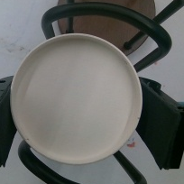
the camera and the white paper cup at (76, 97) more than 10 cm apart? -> No
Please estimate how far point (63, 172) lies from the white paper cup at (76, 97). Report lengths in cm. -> 16.8 cm
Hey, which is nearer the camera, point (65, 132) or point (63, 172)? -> Point (65, 132)
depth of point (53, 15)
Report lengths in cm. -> 8.4 cm
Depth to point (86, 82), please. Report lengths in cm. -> 7.3 cm
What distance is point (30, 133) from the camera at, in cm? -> 7.1 cm
